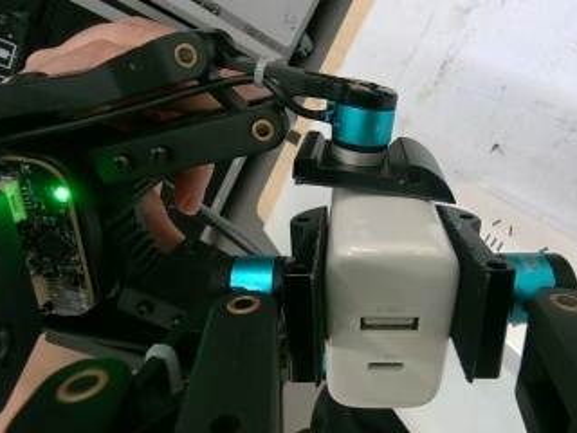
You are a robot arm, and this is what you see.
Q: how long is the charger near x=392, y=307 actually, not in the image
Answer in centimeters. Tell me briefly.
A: The span of the charger near x=392, y=307 along its longest direction is 5.3 centimeters.
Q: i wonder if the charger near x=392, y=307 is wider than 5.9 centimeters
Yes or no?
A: no
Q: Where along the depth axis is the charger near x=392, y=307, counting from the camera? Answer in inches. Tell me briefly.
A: Relative to the camera, the charger near x=392, y=307 sits at a depth of 3.4 inches.
